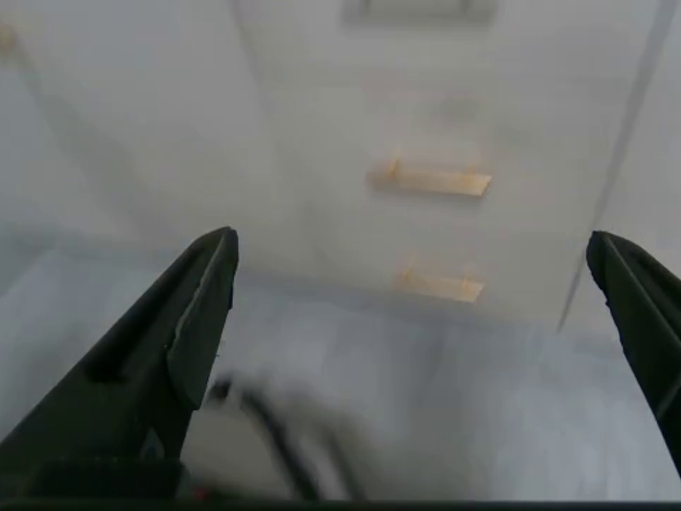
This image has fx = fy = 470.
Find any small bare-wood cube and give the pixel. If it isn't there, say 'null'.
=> null
Find any drawers and give the pixel. If it isn't there, say 'null'.
=> (470, 234)
Which lies at the greater depth: the surface at (318, 152) or the surface at (441, 271)?
=> My answer is the surface at (441, 271).
